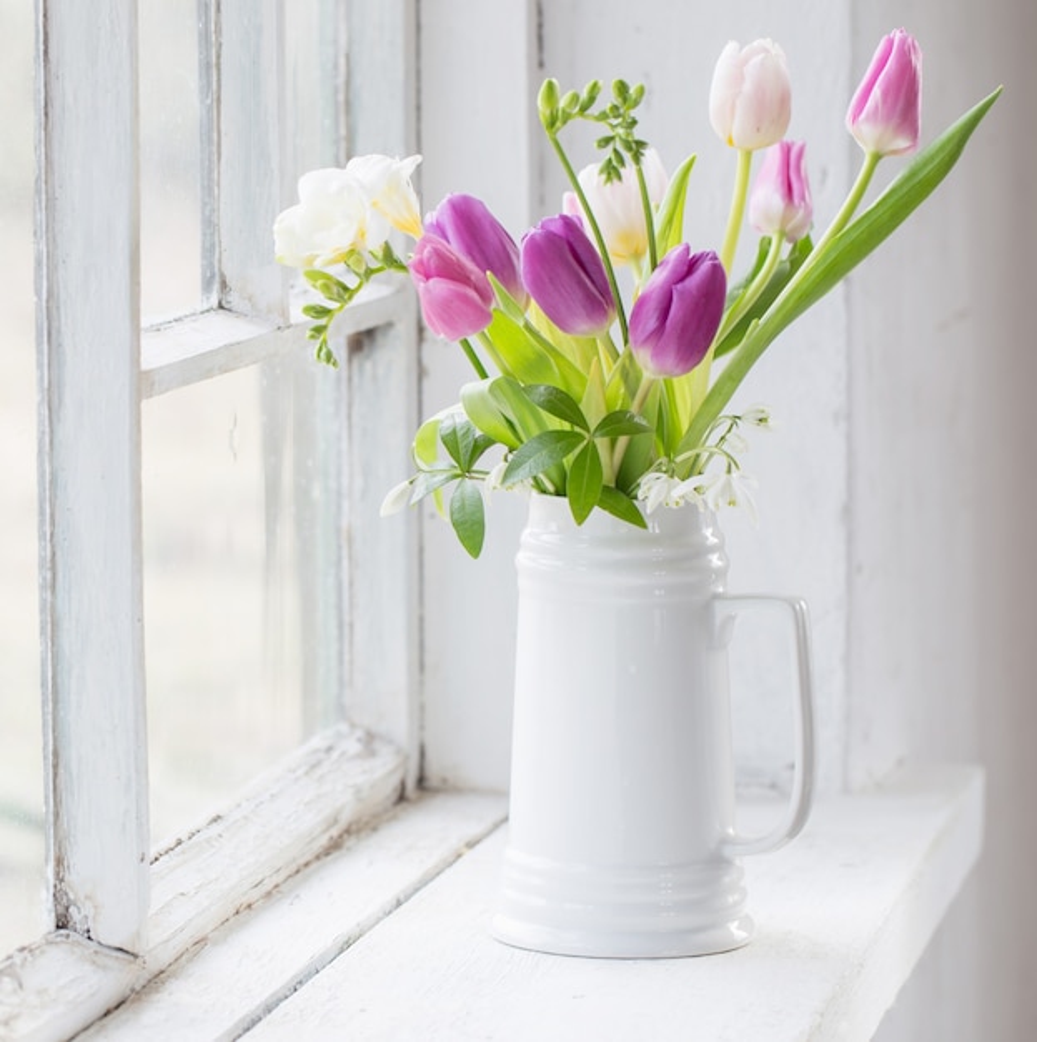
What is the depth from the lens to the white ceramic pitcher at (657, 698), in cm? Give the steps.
Edge pixels: (663, 507), (663, 959)
Physical span across the line of sight ≈ 19.8 cm
Apparent span = 959 − 507 = 452 px
Focal length ≈ 4170 px
Depth = focal length × physical span / apparent span = 4170 × 19.8 / 452 = 182.7 cm
